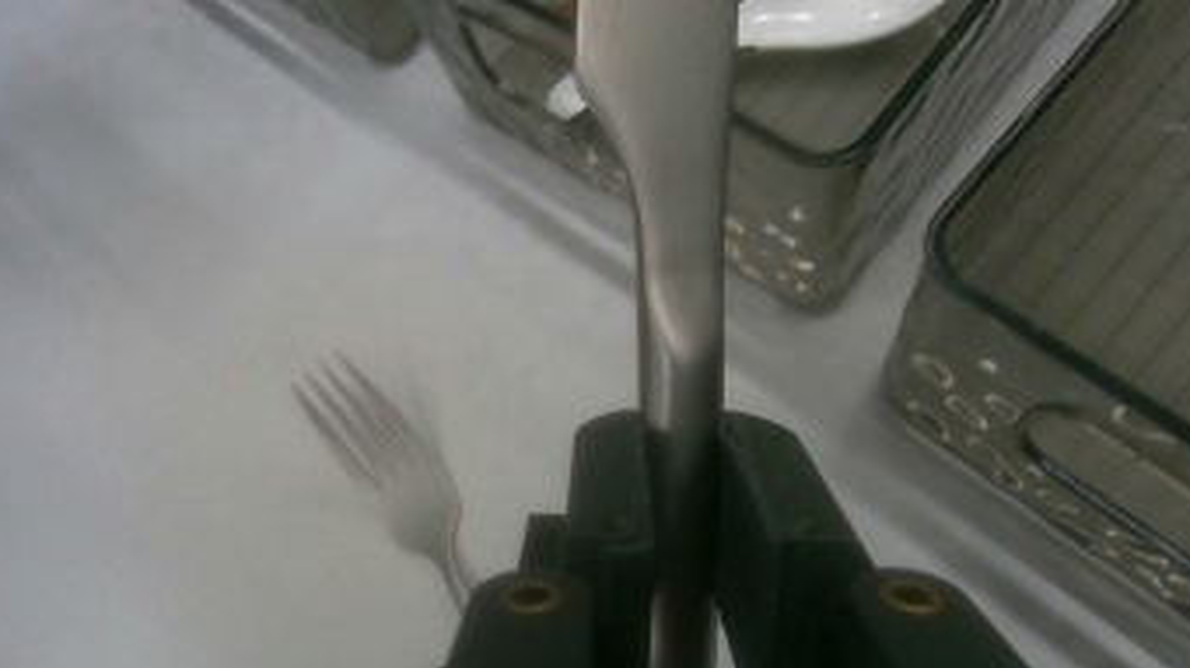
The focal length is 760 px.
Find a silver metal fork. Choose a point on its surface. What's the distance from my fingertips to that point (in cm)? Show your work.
Where the fingertips would meet: at (671, 464), depth ~ 11.2 cm
Silver metal fork: at (386, 452), depth ~ 23.3 cm
Forward = object depth - fingertip depth = 23.3 - 11.2 = 12.1 cm
Right of the fingertips ~ -7.8 cm
Down from the fingertips ~ 0.4 cm
Distance = sqrt(forward**2 + right**2 + down**2) = sqrt(12.1**2 + (-7.8)**2 + 0.4**2) = 14.4 cm
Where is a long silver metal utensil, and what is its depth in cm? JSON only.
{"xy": [656, 43], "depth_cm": 8.2}
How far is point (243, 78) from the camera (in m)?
0.292
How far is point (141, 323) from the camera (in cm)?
26.8
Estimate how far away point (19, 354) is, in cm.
27.5
